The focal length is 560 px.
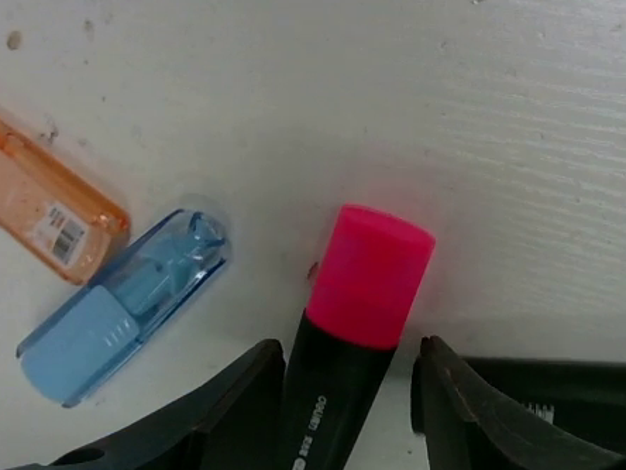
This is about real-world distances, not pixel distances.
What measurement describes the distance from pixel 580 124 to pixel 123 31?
12.2 centimetres

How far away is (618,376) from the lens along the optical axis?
136mm

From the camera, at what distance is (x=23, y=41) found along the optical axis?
169 mm

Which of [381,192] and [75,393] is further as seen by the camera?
[75,393]

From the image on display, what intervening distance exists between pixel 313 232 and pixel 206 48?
0.056m

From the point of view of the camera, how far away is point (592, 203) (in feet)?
0.446

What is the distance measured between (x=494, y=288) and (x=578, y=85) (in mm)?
56

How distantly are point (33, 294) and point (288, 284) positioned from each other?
89 millimetres

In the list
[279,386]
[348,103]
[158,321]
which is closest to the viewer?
[279,386]

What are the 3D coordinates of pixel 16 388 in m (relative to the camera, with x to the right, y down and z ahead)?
(-0.106, 0.055, 0.206)

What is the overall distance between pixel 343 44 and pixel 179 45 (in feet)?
0.147

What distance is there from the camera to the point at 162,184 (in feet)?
0.552

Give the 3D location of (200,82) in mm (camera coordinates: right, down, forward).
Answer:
(-30, -41, 157)

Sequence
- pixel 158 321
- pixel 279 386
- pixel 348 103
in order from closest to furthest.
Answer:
pixel 279 386, pixel 348 103, pixel 158 321

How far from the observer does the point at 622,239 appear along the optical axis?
13.6cm

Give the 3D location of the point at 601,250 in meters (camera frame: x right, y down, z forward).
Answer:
(0.075, 0.004, 0.138)

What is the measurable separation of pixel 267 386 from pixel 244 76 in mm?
84

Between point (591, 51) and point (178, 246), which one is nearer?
point (591, 51)

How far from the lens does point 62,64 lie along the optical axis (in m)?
0.167

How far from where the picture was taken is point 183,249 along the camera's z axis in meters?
0.161

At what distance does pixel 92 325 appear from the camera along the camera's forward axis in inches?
6.80

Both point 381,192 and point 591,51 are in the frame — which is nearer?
point 591,51

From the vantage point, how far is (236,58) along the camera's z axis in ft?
0.502
